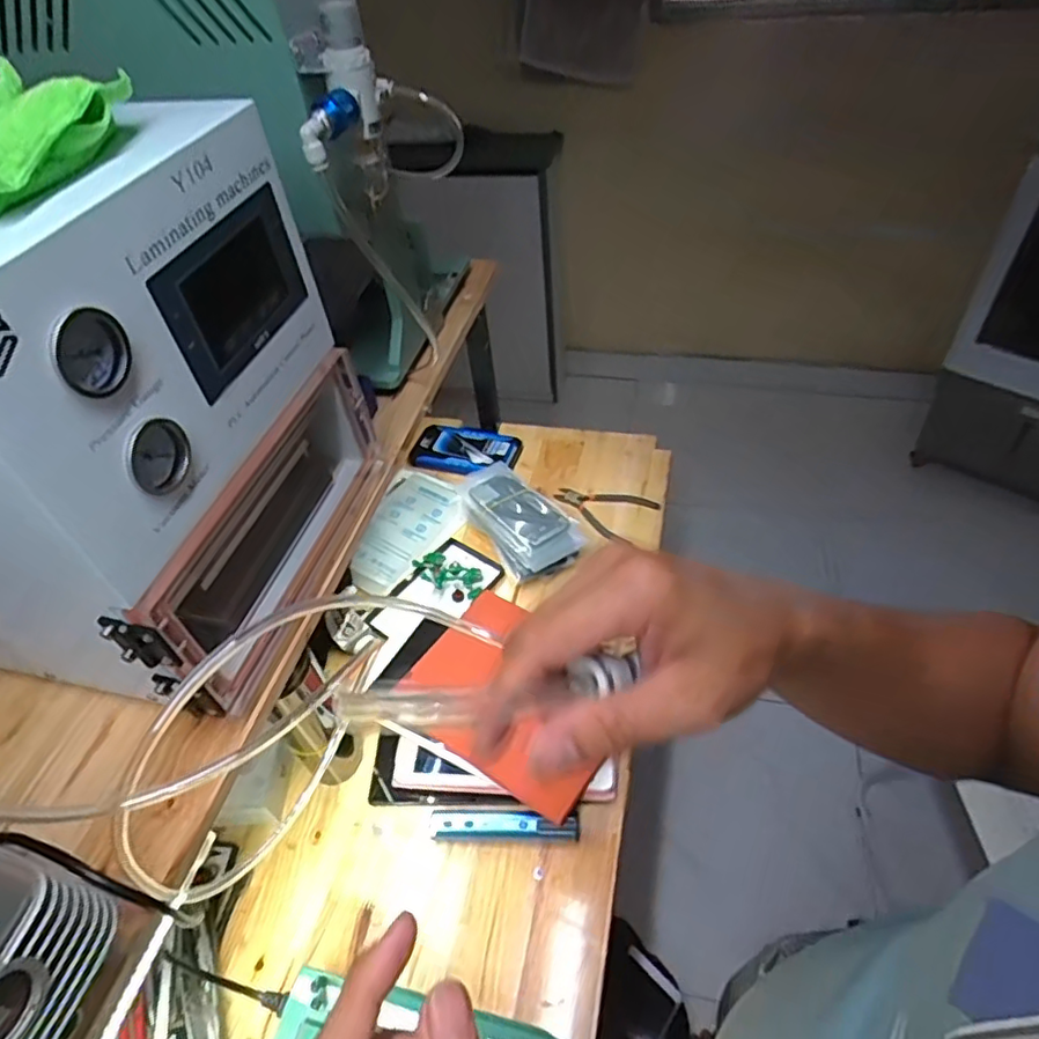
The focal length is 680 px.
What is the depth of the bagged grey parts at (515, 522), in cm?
99.6
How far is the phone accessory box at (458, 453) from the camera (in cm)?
112.2
